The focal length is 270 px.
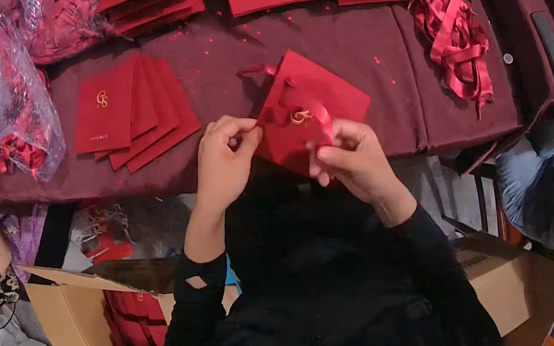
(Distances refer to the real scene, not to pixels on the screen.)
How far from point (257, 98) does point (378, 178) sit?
201mm

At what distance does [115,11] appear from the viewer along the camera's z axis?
0.312 m

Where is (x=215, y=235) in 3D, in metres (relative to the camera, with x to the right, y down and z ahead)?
(-0.075, 0.080, 0.322)

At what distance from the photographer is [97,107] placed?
0.362 m

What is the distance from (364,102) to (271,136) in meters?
0.143

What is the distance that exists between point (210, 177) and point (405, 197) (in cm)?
23.2

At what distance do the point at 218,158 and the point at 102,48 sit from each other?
1.152 feet

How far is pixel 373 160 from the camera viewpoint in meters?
0.275

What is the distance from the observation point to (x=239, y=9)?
33.6 centimetres

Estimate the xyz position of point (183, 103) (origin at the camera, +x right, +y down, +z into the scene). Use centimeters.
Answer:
(-13.7, -10.1, 36.5)

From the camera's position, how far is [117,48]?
0.373m

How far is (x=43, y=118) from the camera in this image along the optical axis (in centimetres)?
30.0

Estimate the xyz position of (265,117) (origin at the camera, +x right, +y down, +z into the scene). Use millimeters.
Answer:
(-14, -69, 323)

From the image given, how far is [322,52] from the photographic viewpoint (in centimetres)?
35.9

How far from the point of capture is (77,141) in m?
0.373

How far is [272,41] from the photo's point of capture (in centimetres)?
36.0

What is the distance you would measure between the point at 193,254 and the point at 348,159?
223 mm

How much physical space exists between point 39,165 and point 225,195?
0.404m
